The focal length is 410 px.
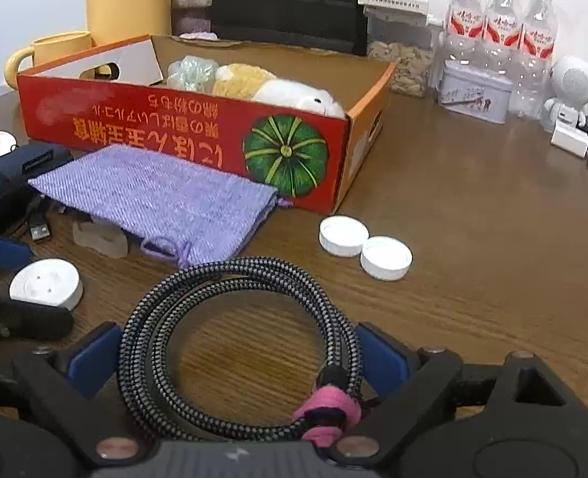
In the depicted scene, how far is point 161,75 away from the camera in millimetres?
514

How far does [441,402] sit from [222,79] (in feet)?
1.087

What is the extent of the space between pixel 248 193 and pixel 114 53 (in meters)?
0.319

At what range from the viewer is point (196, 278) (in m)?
0.156

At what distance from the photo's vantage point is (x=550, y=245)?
28.2cm

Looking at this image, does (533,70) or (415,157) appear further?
(533,70)

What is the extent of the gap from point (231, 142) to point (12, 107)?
392 mm

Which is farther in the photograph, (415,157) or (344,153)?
(415,157)

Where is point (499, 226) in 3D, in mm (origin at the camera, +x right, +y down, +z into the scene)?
(163, -9, 296)

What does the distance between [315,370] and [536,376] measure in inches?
4.44

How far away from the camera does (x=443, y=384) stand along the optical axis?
0.079 m

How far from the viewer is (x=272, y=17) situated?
0.596 metres

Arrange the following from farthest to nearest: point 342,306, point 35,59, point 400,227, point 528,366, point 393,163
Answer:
point 35,59 > point 393,163 > point 400,227 > point 342,306 > point 528,366

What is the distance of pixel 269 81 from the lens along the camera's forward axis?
342 millimetres

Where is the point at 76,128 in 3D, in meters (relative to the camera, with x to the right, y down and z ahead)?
(-0.191, -0.099, 0.318)

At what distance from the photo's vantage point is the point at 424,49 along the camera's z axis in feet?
1.748

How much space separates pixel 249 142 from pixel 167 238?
0.302 ft

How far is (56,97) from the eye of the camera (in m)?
0.306

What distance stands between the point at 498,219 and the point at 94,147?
347 millimetres

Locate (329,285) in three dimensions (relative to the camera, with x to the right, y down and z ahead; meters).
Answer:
(0.020, 0.026, 0.226)

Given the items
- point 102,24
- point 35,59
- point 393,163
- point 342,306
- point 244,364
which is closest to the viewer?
point 244,364

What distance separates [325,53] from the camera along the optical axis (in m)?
0.428

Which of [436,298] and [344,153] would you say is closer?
[436,298]
